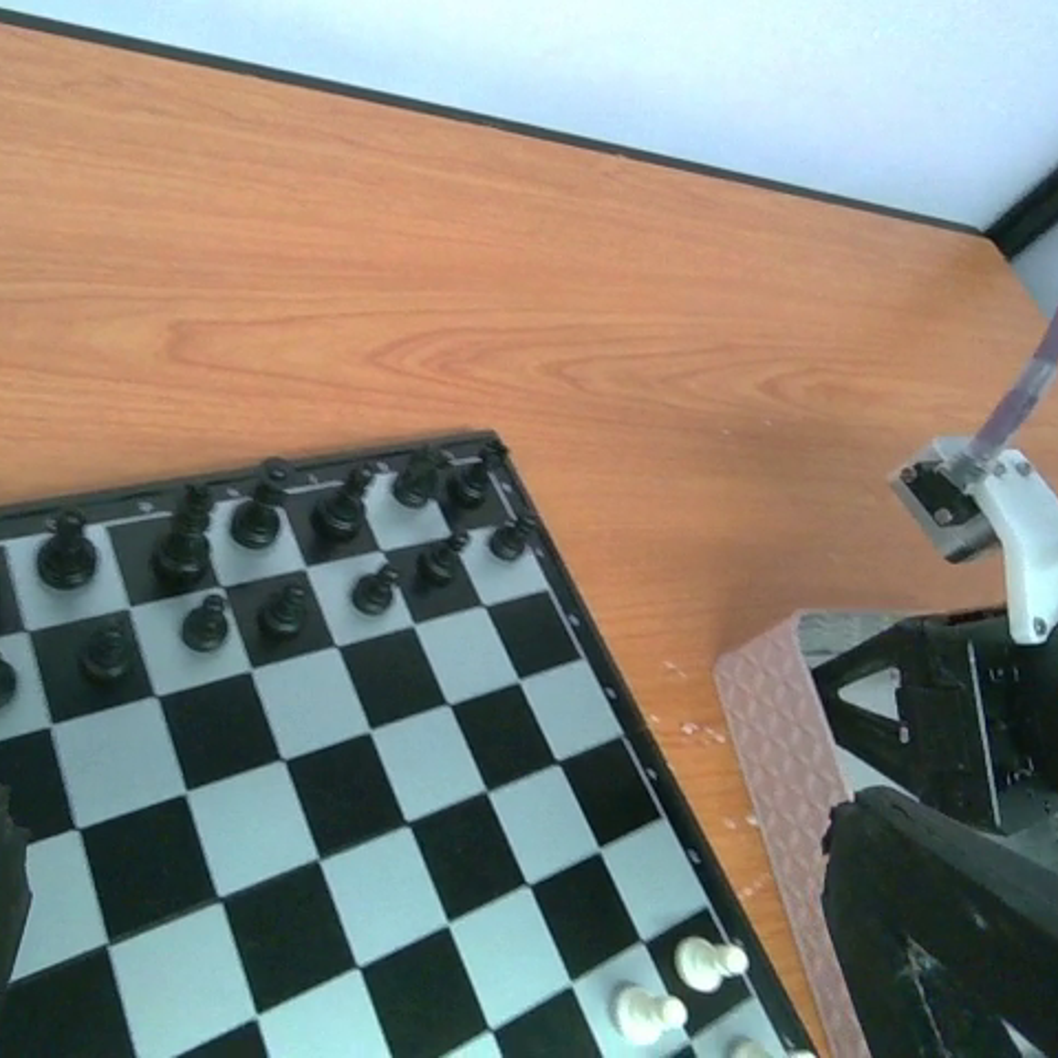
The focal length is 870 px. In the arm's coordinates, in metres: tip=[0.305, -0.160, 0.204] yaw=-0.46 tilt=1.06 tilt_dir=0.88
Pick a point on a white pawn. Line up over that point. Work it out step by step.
White pawn: at (702, 964)
Spot straight below the gripper: (186, 995)
Error right in the image ≈ 0.163 m
Error up in the image ≈ 0.014 m
Image right, in the arm's axes = (cos(yaw), sin(yaw)) = (cos(-0.46), sin(-0.46)) = (0.896, -0.444)
Image up, in the arm's axes = (-sin(yaw), cos(yaw)) = (0.444, 0.896)
Move = error right × image right + error up × image up = 0.163 × (0.896, -0.444) + 0.014 × (0.444, 0.896) = (0.152, -0.060) m
New position = tip + move = (0.305, -0.160) + (0.152, -0.060) = (0.457, -0.220) m
Length of the move = √(0.152² + (-0.060)²) = 0.163 m
Already lined up (within 0.02 m)? 0.163 ≥ 0.02, so no
